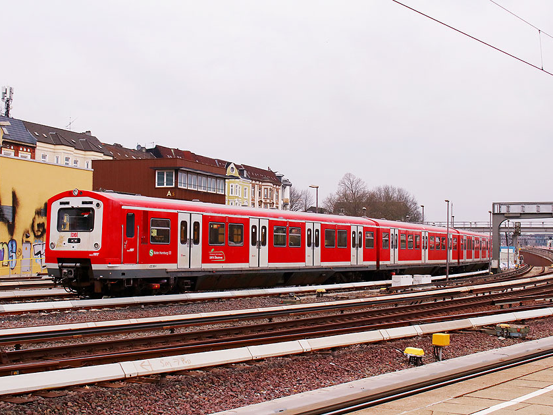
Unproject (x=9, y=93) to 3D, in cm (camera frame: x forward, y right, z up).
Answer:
(4050, -1694, 720)

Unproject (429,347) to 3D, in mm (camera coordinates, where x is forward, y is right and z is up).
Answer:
(13551, 3274, -2992)

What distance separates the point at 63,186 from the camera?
37012mm

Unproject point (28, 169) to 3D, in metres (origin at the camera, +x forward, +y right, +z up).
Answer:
(34.90, -13.55, 2.07)

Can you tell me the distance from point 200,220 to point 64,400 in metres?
13.8

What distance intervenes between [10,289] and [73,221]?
782cm

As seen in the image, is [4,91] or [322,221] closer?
[322,221]

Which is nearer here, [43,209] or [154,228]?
[154,228]

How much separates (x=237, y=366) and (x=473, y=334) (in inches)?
279

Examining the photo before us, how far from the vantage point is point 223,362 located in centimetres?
1003

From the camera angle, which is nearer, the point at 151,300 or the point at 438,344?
the point at 438,344

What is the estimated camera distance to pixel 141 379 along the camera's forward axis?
9100 mm

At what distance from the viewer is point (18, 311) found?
55.2ft

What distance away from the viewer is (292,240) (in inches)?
1034

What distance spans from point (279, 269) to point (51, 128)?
5810 centimetres

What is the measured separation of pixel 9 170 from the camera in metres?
33.8

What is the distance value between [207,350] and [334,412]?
3.92 metres

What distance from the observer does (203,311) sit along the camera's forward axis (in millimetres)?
17930

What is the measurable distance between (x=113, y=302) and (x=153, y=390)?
9.96m

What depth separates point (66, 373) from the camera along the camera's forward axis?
830cm

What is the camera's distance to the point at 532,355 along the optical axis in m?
11.6

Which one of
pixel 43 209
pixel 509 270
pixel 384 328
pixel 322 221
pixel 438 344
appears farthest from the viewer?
pixel 509 270

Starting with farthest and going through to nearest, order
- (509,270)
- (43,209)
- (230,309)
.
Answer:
(509,270)
(43,209)
(230,309)
